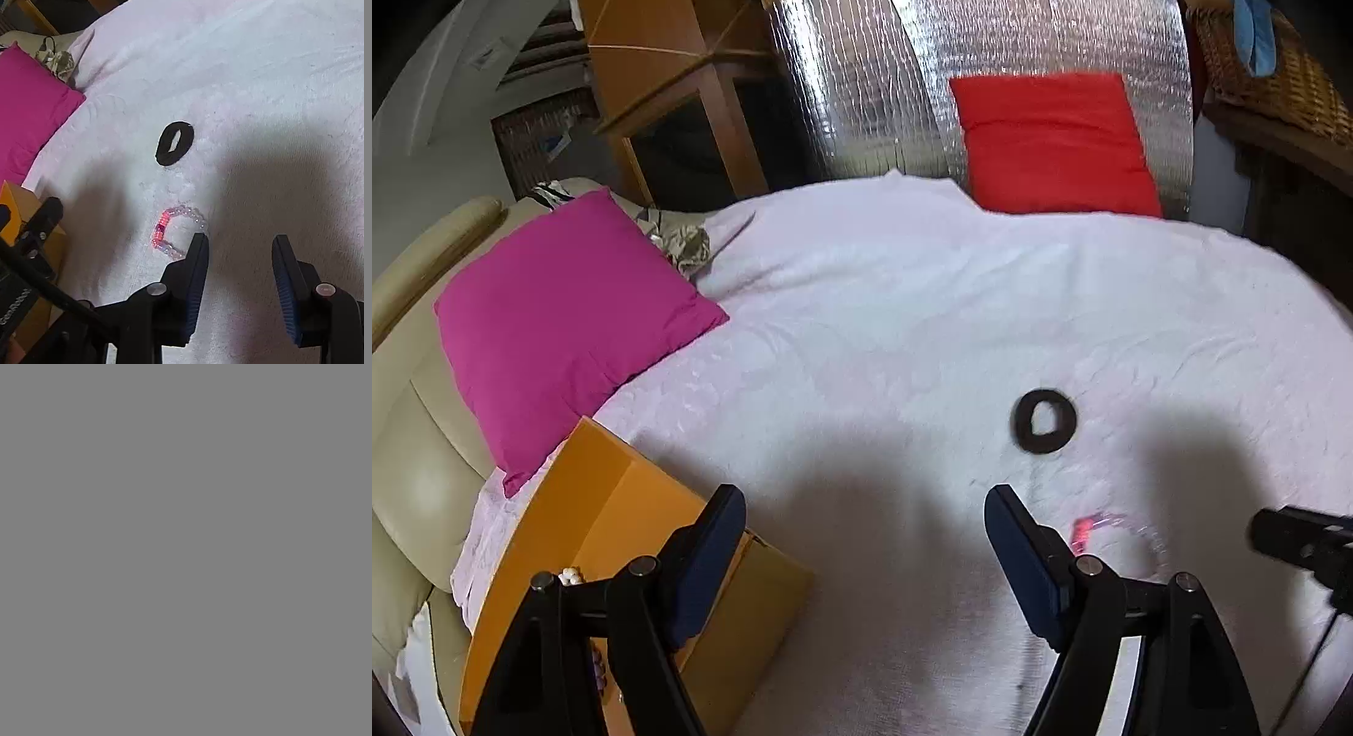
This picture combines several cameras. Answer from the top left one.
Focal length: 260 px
How far does the surface at [316, 195] lie from the point of view of this shot? (in metres) -> About 0.152 metres
Roughly how far is the surface at [322, 211] from the open orange box at [16, 199] in the actual scene? (in metres) -> About 0.340 metres
In this picture, how far from the camera is the open orange box at [16, 199]? (in metres) -> About 0.290 metres
Tell me how far into the scene the surface at [272, 39] sits, measured from the camera. (in metres) -> About 0.260 metres
Is the surface at [322, 211] less than 0.068 metres out from the lens? Return a boolean. -> False
Give me the range from the camera to the surface at [173, 248]. (in metres) -> About 0.201 metres
Let me know the depth of the surface at [81, 105]. (in metres) -> About 0.546 metres
